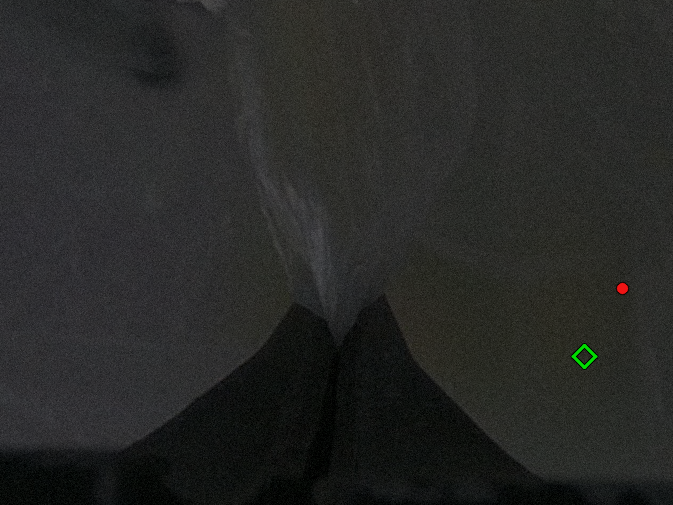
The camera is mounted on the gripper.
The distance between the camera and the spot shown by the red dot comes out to 11.1 inches.
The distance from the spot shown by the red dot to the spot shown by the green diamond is 1.0 inches.
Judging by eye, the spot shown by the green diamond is 11.1 inches from the camera.
